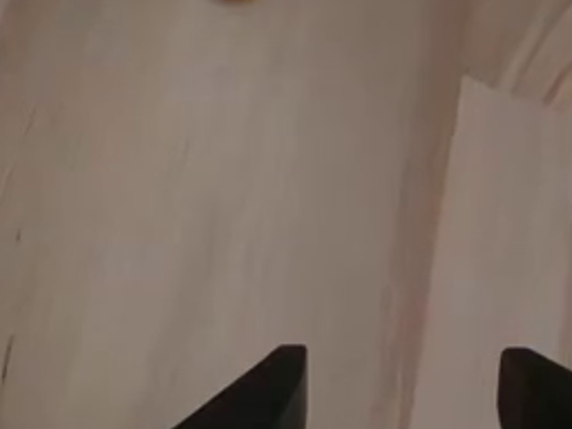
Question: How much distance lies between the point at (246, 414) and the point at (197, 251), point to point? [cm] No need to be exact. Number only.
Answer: 13

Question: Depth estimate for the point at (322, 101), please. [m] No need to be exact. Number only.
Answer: 0.23

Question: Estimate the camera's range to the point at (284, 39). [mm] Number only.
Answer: 233

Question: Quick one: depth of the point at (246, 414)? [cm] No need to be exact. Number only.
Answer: 8

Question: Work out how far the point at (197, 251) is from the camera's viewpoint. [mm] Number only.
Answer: 204

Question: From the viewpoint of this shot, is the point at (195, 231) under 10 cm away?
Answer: no

